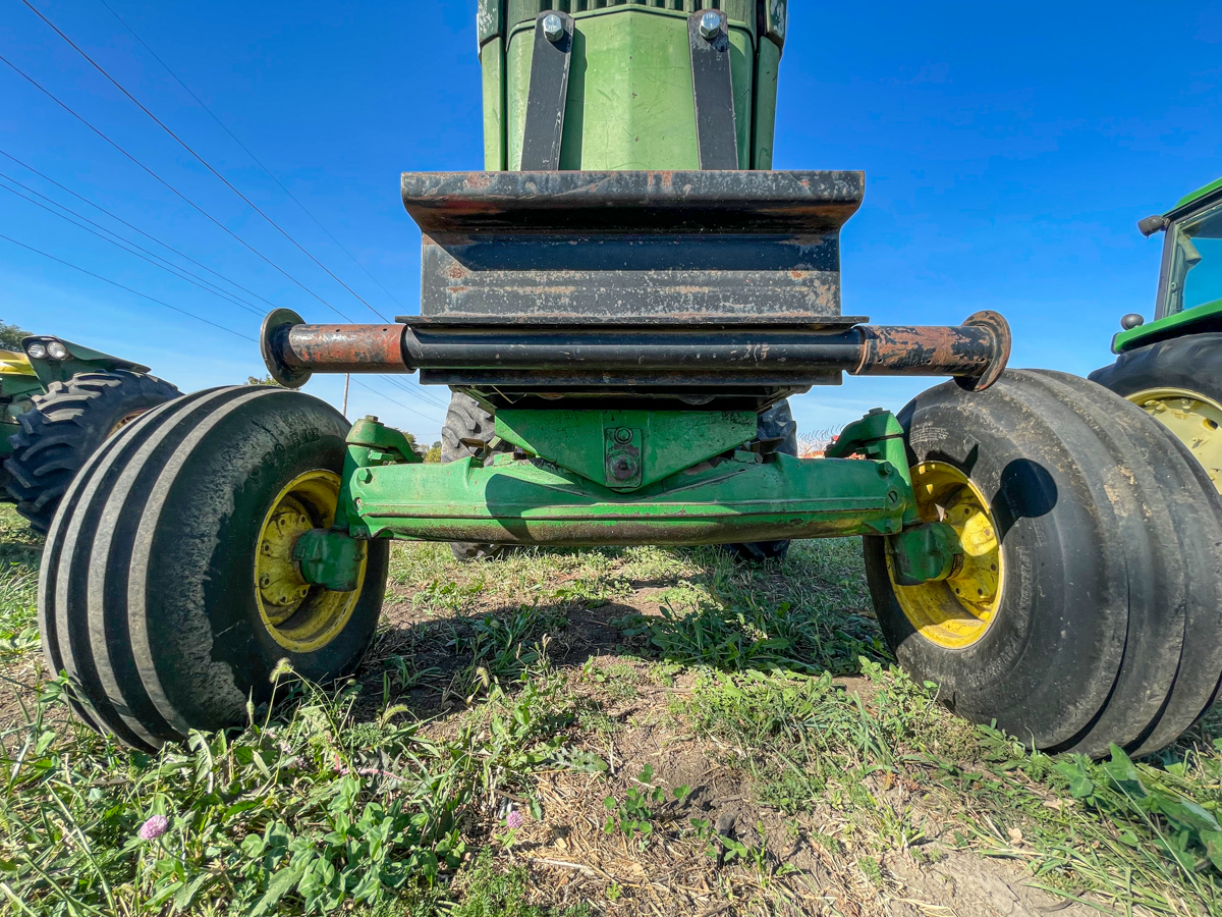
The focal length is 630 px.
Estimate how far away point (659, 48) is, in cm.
155.4
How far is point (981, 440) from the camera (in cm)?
142.6
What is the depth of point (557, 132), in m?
1.493
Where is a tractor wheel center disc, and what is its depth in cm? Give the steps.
Pixel: (970, 577)
Opposite edges: (951, 465), (955, 648)
Apparent size = sqrt((955 - 951)^2 + (648 - 465)^2) = 183 px
Real size: about 45.8 cm
Distance from the camera = focal length * real size / apparent size = 630 * 45.8 / 183 = 157.7 cm
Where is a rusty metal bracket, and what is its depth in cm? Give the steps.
Pixel: (548, 92)
Opposite edges: (538, 170), (556, 10)
Apparent size = sqrt((556 - 538)^2 + (170 - 10)^2) = 161 px
Real size: about 38.6 cm
Distance from the camera = focal length * real size / apparent size = 630 * 38.6 / 161 = 151.0 cm
